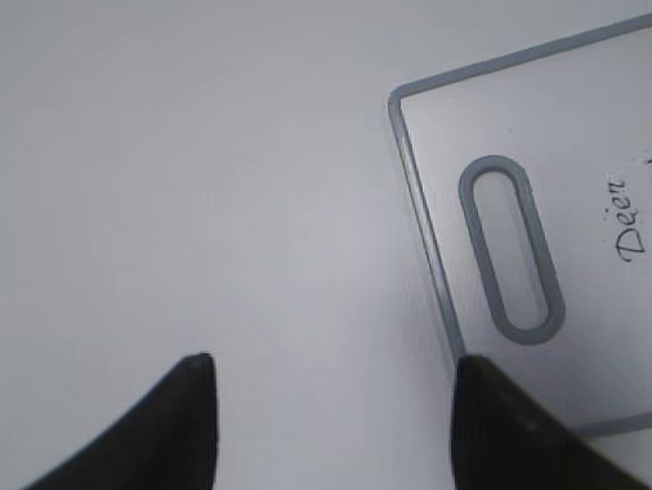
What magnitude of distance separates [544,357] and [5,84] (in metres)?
0.396

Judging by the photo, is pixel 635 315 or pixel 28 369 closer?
pixel 635 315

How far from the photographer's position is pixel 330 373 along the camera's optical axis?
39.1 cm

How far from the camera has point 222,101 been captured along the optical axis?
411mm

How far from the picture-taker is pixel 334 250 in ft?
1.292

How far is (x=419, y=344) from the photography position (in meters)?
0.382

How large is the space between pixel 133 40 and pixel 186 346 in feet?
0.678

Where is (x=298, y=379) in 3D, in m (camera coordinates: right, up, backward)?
(-0.017, -0.084, -0.395)

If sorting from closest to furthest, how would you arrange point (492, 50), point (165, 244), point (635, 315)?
point (635, 315), point (492, 50), point (165, 244)

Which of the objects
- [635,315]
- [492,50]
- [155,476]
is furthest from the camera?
[492,50]

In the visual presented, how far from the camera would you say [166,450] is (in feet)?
0.288

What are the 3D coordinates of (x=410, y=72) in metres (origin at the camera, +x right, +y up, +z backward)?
(0.052, 0.106, -0.390)

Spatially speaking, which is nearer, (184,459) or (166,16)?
(184,459)

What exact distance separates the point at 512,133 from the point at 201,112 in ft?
0.644

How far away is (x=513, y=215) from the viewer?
1.228ft

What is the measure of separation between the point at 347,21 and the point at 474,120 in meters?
0.103

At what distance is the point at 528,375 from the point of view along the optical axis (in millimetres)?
365

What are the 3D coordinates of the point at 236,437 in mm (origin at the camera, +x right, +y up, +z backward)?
(-56, -121, -400)

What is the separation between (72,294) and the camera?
1.390ft

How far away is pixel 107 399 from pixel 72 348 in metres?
0.041

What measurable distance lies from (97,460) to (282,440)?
0.327 metres

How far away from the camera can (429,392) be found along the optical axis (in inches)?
14.97

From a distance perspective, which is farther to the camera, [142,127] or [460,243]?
[142,127]
